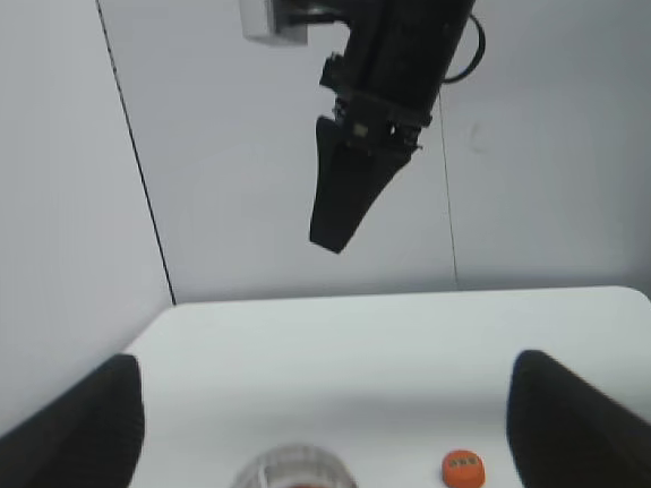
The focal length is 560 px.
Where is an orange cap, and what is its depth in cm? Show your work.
Location: (463, 468)
Endpoints: (443, 471), (484, 471)
Span in pixels = 484 - 443 = 41 px
Actual span ≈ 2.8 cm
Distance from the camera = focal length · actual span / span in pixels = 560 · 2.8 / 41 = 38.2 cm
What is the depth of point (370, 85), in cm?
28.5
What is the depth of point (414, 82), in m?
0.28
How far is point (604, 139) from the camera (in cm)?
64.3
